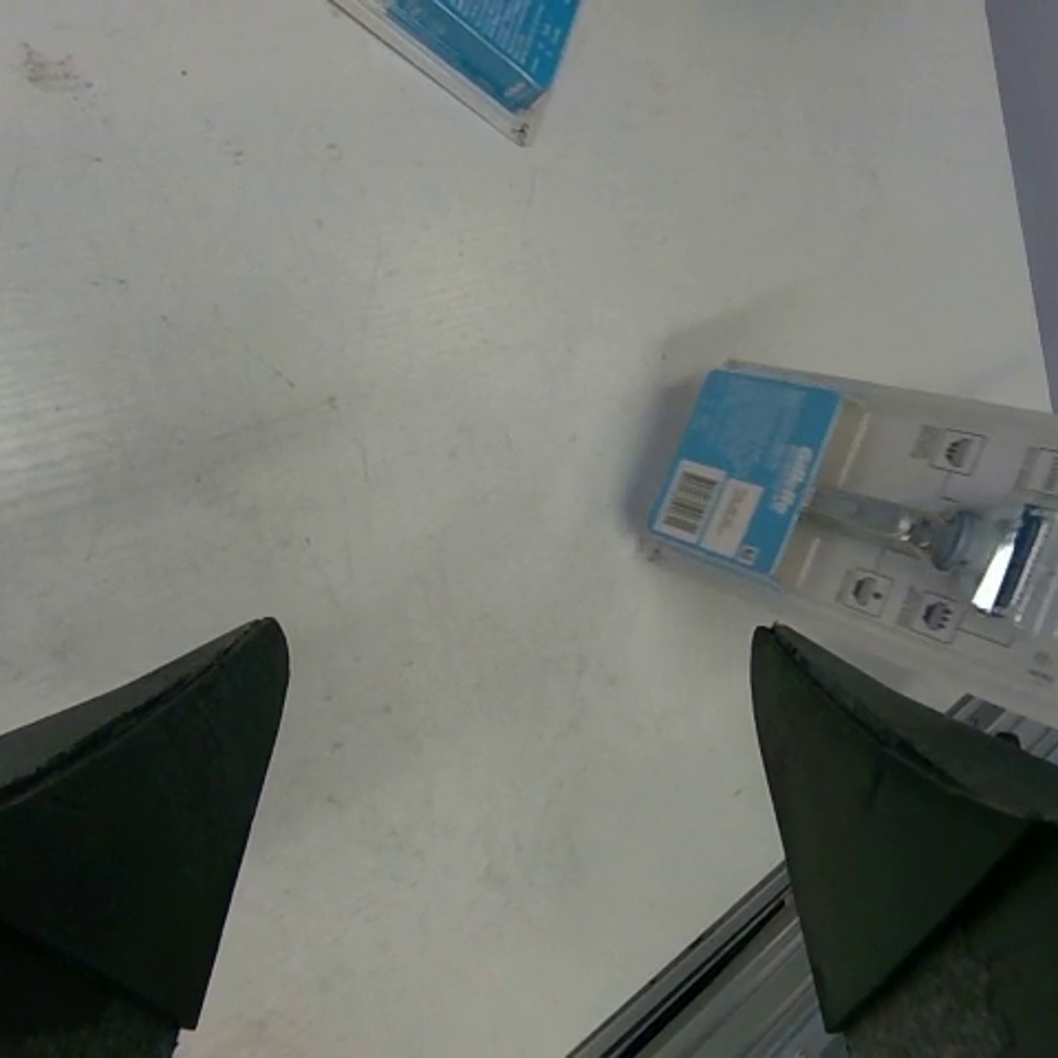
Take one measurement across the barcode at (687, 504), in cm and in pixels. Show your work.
Physical size: about 3.2 cm
Edges: (675, 537), (702, 467)
Apparent size = sqrt((702 - 675)^2 + (537 - 467)^2) = 75 px
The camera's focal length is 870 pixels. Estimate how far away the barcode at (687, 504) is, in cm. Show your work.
Depth = focal length * physical size / apparent size = 870 * 3.2 / 75 = 37.1 cm
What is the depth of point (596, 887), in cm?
40.9
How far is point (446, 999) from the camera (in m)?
0.362
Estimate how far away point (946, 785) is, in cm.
8.0
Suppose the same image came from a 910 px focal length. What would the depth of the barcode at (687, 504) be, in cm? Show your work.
Depth = focal length * physical size / apparent size = 910 * 3.2 / 75 = 38.8 cm
